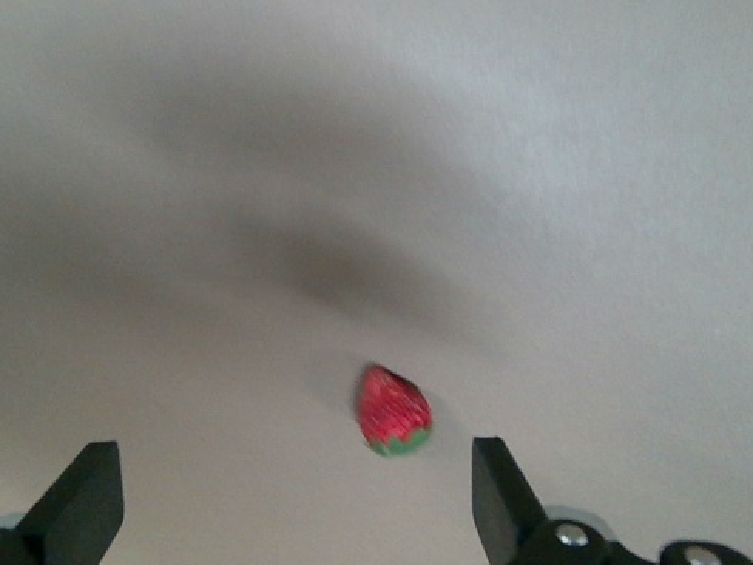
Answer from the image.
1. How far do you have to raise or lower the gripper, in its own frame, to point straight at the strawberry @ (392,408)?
0.024 m down
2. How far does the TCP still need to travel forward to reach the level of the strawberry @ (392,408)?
0.086 m
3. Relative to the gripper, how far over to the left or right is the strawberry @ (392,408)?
0.035 m to the right
